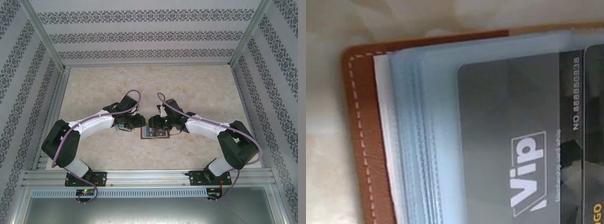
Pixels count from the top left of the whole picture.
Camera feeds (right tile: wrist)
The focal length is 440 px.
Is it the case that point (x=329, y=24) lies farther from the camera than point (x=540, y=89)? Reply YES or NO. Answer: NO.
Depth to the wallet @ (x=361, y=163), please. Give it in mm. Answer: 141
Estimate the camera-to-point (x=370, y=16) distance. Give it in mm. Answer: 137
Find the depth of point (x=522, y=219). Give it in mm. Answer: 160
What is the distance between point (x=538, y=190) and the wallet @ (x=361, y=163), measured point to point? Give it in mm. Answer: 64
